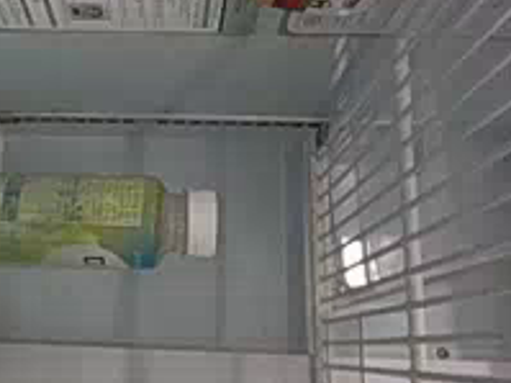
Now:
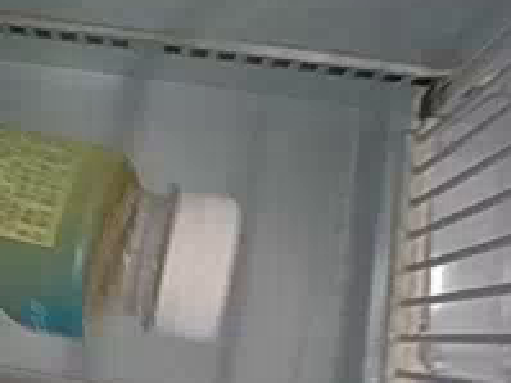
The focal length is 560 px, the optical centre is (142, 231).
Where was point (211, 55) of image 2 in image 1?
[186, 122]
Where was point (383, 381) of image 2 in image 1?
[315, 306]
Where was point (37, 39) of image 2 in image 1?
[76, 124]
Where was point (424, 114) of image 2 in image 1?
[319, 144]
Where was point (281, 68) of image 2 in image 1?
[230, 125]
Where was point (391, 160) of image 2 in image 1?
[305, 172]
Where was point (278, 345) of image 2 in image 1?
[251, 296]
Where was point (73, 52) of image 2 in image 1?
[100, 129]
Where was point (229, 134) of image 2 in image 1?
[203, 168]
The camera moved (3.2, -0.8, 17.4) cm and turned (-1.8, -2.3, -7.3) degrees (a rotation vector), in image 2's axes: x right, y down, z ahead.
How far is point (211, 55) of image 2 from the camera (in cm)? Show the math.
In image 1: (186, 122)
Lens distortion: small
Without the rotation = (186, 122) rotated by (1.8, 2.3, 7.3) degrees = (224, 111)
Parallax in y = 111 - 55 = 56 px
Pixels from centre = 111 - 231 = -120 px
Depth = (focal length × move down - pixels from centre × move ahead) / parallax = (560 × (-0.8) - (-120) × 17.4) / 56 = (-448 - (-2088)) / 56 = 1640 / 56 = 29.3 cm
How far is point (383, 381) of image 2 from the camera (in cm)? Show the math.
In image 1: (315, 306)
Lens distortion: small
Without the rotation = (315, 306) rotated by (1.8, 2.3, 7.3) degrees = (329, 312)
Parallax in y = 312 - 381 = -69 px
Pixels from centre = 312 - 231 = 81 px
Depth = (focal length × move down - pixels from centre × move ahead) / parallax = (560 × (-0.8) - 81 × 17.4) / (-69) = (-448 - 1409.4) / (-69) = -1857.4 / (-69) = 26.9 cm
